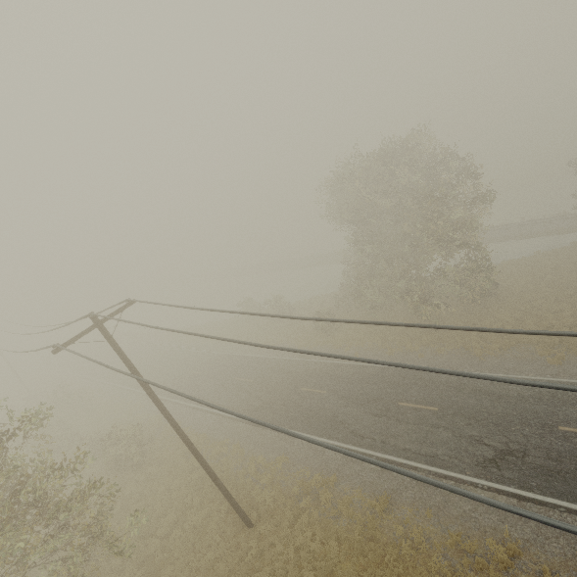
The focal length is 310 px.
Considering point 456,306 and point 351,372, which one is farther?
point 456,306

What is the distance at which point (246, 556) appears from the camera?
14.1 m

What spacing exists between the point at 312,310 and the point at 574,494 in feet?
91.3

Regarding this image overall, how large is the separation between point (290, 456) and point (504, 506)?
56.9ft

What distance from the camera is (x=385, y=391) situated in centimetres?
2016

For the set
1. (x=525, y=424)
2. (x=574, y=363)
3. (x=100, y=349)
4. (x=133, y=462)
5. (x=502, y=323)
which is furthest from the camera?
(x=100, y=349)

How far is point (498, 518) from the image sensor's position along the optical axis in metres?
12.0

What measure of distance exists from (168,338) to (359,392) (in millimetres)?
33273

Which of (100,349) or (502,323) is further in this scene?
(100,349)

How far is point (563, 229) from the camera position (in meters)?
35.0

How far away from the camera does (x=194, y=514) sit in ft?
55.6

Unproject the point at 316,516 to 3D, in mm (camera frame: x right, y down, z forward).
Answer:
(1322, 10445, 14637)

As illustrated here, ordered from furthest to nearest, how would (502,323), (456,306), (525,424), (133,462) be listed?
(456,306) → (502,323) → (133,462) → (525,424)

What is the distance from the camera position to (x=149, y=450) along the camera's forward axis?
76.7 ft

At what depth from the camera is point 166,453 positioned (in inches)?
858

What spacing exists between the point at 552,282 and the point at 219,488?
1130 inches

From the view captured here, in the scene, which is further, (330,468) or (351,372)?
(351,372)
